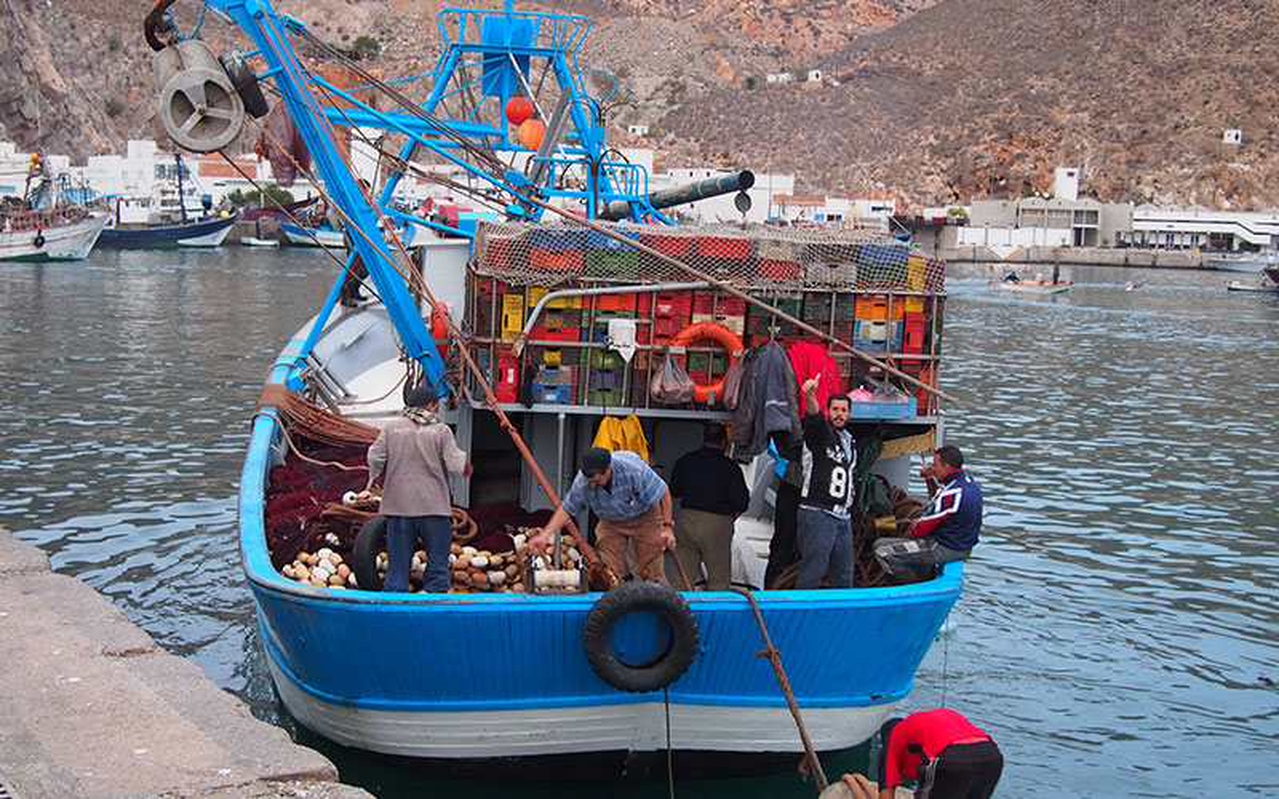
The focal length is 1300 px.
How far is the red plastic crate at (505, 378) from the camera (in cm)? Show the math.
Opposite edges: (510, 349), (505, 403)
True size: about 36.6 cm
Size in pixels = sqrt((510 - 505)^2 + (403 - 349)^2) = 54 px
Distance = focal length * true size / size in pixels = 1300 * 36.6 / 54 = 881.1 cm
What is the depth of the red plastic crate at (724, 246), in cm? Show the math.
Opposite edges: (697, 246), (751, 249)
True size: about 37.5 cm
Size in pixels = sqrt((751 - 697)^2 + (249 - 246)^2) = 54 px
Distance = focal length * true size / size in pixels = 1300 * 37.5 / 54 = 902.8 cm
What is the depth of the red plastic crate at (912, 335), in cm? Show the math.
Opposite edges: (915, 312), (913, 354)
True size: about 29.4 cm
Size in pixels = sqrt((915 - 913)^2 + (354 - 312)^2) = 42 px
Distance = focal length * true size / size in pixels = 1300 * 29.4 / 42 = 910.0 cm
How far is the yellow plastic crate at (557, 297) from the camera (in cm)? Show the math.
Opposite edges: (528, 298), (581, 298)
True size: about 36.1 cm
Size in pixels = 581 - 528 = 53 px
Distance = focal length * true size / size in pixels = 1300 * 36.1 / 53 = 885.5 cm
